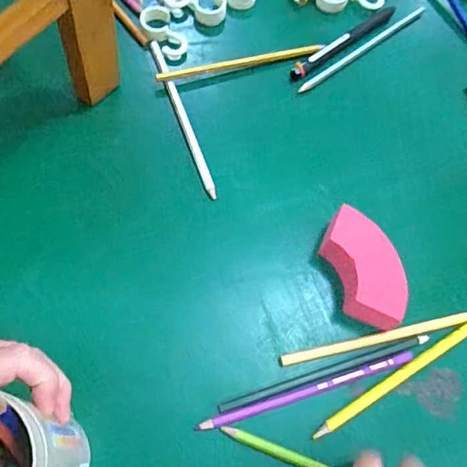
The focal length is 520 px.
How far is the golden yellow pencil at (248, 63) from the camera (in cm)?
48.8
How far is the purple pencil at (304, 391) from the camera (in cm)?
37.9
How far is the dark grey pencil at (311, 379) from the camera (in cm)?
38.5
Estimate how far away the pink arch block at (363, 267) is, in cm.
40.0
